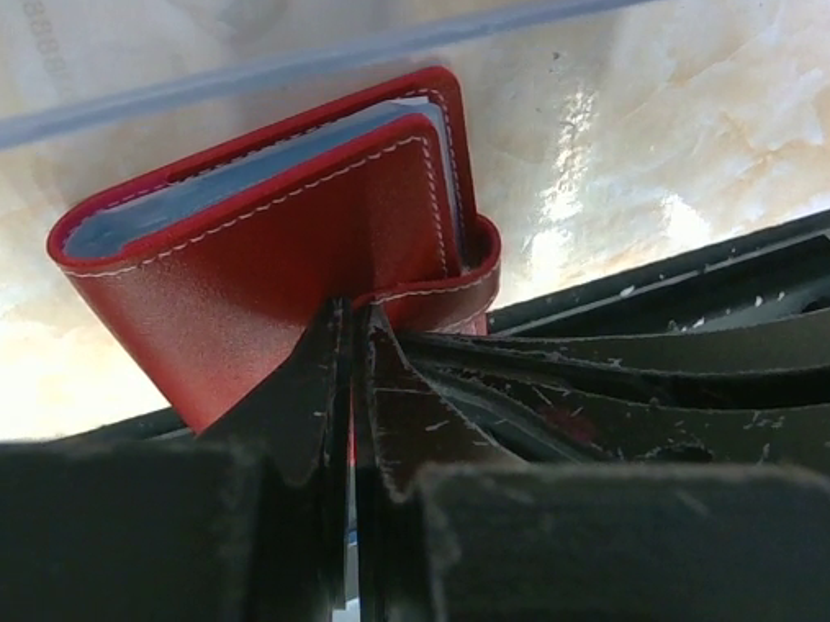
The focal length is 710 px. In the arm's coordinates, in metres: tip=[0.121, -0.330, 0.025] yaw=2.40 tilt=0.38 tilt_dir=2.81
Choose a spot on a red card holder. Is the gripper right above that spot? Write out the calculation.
Red card holder: pixel (344, 229)
Spot straight below the gripper: (320, 265)
Gap right in the image ≈ -0.001 m
Gap up in the image ≈ 0.025 m
Image right, in the arm's axes = (cos(yaw), sin(yaw)) = (cos(2.40), sin(2.40)) = (-0.737, 0.675)
Image up, in the arm's axes = (-sin(yaw), cos(yaw)) = (-0.675, -0.737)
Move = gap right · image right + gap up · image up = -0.001 · (-0.737, 0.675) + 0.025 · (-0.675, -0.737) = (-0.016, -0.019) m
Goal = tip + move = (0.121, -0.330) + (-0.016, -0.019) = (0.105, -0.349) m
Distance to move = √((-0.016)² + (-0.019)²) = 0.025 m
Lined up (within 0.02 m)? 0.025 ≥ 0.02, so no
